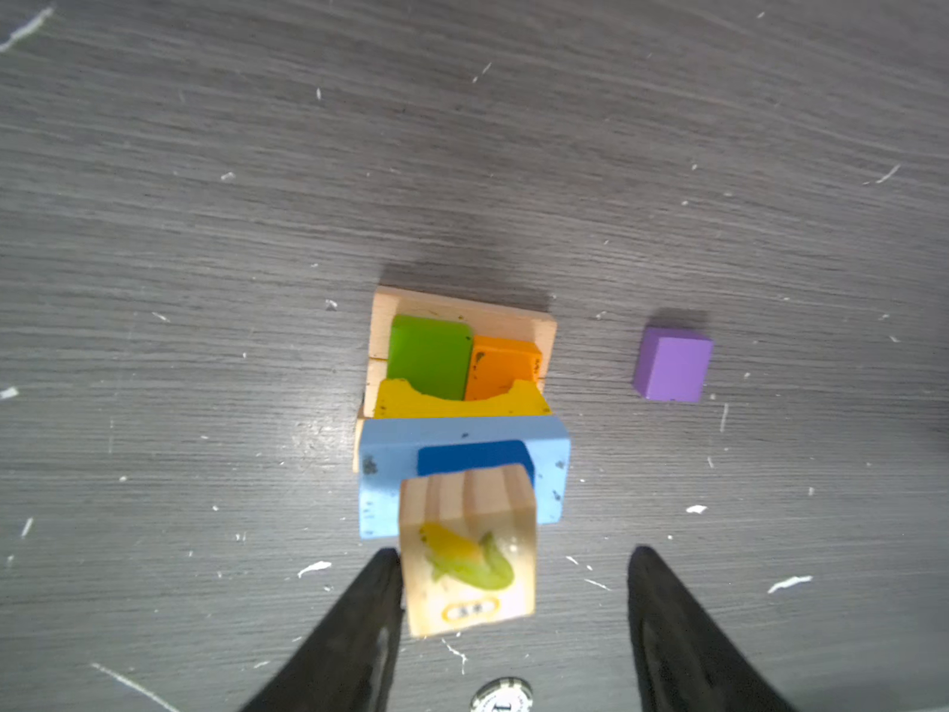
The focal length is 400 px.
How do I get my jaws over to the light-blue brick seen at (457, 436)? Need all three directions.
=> left by 14 mm, then up by 14 mm, then forward by 31 mm
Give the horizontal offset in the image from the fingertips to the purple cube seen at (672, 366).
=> right by 79 mm
